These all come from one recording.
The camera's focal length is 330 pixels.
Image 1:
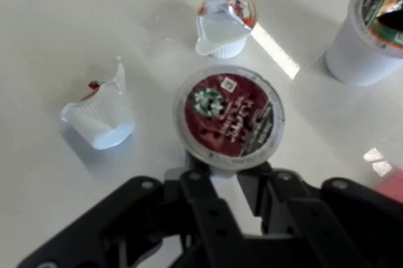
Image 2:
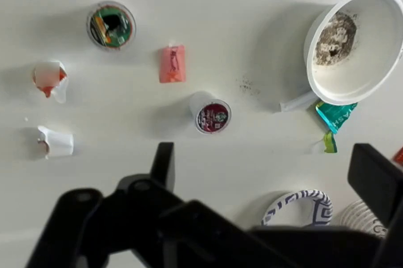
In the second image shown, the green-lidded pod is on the left.
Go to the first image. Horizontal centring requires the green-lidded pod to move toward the left.
